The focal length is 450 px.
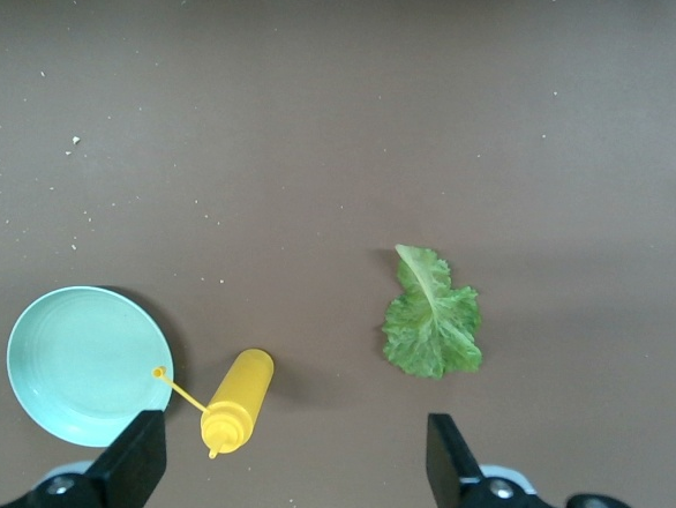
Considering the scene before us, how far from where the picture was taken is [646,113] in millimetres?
487

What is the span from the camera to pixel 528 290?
0.52 m

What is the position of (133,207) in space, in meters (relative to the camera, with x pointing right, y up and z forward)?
(-0.236, 0.054, 0.509)

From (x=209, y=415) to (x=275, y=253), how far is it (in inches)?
7.67

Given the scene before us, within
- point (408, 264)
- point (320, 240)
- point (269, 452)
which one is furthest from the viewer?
point (269, 452)

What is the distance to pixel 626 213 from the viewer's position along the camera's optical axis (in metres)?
0.50

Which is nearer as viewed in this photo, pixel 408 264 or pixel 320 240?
pixel 408 264

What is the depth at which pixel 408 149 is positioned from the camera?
0.50 meters

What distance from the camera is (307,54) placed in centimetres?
48.3

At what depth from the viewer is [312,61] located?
1.589 feet

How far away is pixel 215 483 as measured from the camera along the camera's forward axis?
55.9cm

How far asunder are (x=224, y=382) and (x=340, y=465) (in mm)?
210

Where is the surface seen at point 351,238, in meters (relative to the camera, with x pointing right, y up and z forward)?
(0.015, 0.018, 0.512)

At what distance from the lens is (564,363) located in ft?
1.74

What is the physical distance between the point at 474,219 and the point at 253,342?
11.59 inches

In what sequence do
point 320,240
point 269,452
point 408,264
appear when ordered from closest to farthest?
1. point 408,264
2. point 320,240
3. point 269,452

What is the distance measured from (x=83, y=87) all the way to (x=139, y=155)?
95 mm

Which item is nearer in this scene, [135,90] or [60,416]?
[135,90]

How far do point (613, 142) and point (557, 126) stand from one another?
0.209ft

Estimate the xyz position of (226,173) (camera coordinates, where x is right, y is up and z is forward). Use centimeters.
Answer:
(-12.6, 9.0, 50.3)

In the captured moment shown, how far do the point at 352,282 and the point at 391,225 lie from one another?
3.12 inches

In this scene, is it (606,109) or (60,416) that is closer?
(606,109)

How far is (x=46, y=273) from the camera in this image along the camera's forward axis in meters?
0.52
